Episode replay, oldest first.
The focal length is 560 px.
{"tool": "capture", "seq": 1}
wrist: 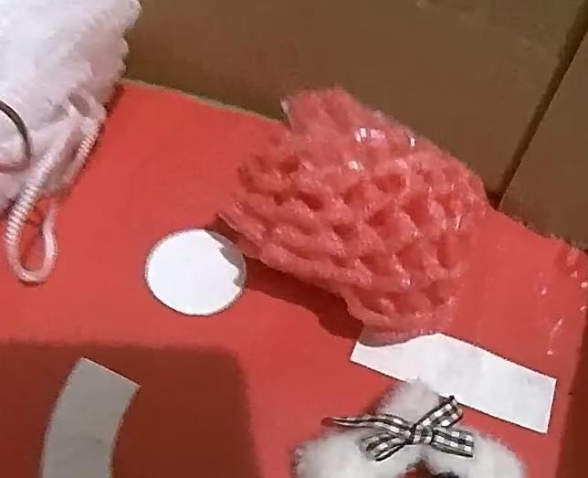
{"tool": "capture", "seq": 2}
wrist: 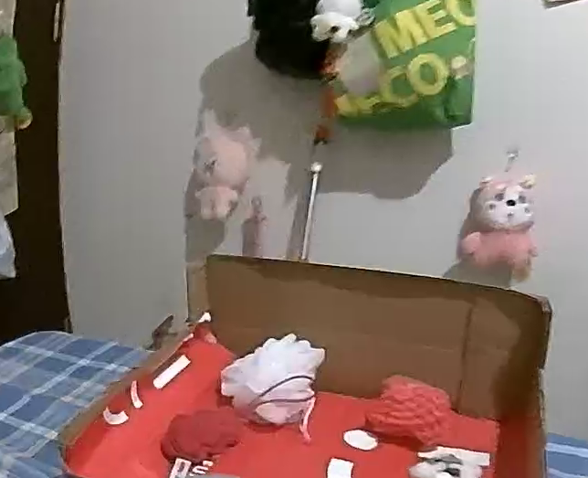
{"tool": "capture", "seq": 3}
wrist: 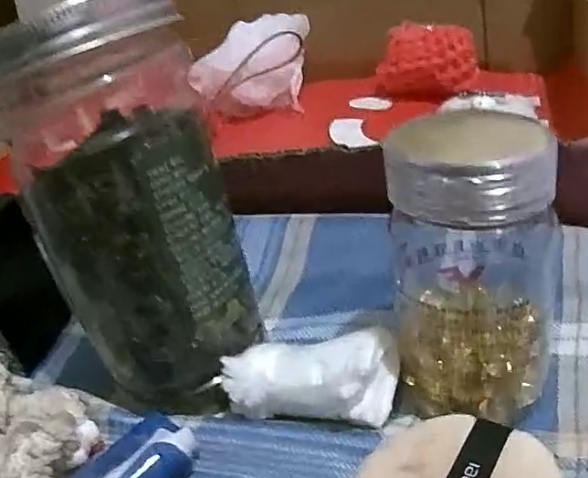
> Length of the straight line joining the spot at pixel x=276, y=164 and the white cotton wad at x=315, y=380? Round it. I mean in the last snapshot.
0.12 metres.
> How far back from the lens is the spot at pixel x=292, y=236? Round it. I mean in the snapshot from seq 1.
0.15 metres.
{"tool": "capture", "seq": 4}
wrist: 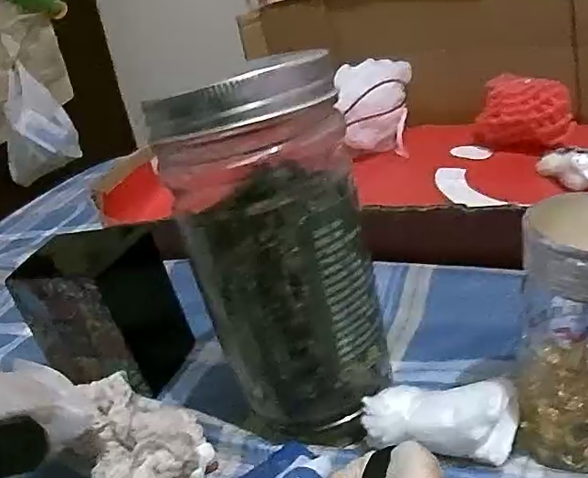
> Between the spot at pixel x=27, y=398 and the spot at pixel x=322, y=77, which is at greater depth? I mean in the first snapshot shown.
The spot at pixel x=322, y=77.
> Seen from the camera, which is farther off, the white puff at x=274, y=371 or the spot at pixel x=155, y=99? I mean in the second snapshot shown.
The spot at pixel x=155, y=99.
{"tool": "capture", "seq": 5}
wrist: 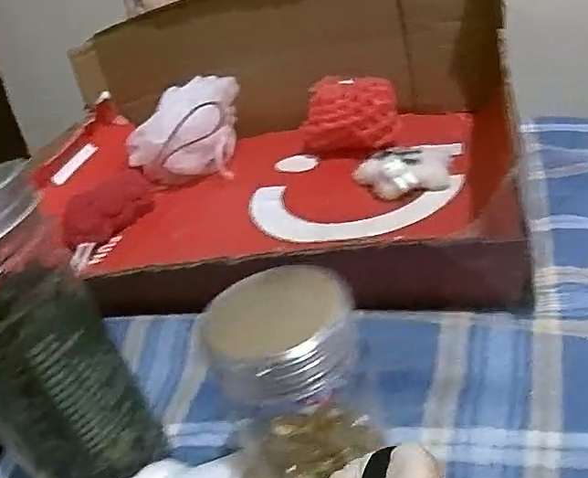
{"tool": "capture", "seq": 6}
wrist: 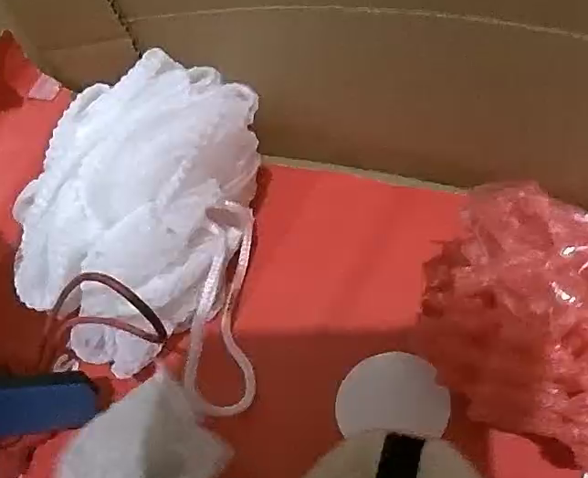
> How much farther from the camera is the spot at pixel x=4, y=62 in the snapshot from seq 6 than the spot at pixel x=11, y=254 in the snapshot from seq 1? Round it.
0.06 metres.
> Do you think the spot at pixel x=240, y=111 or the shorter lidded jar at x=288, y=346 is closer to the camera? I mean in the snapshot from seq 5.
The shorter lidded jar at x=288, y=346.
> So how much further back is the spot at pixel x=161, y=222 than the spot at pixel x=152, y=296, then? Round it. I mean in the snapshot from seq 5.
0.13 metres.
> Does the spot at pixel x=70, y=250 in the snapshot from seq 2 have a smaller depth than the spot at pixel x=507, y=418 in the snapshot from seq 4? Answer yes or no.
No.
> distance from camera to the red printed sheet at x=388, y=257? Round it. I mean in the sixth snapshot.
0.18 metres.
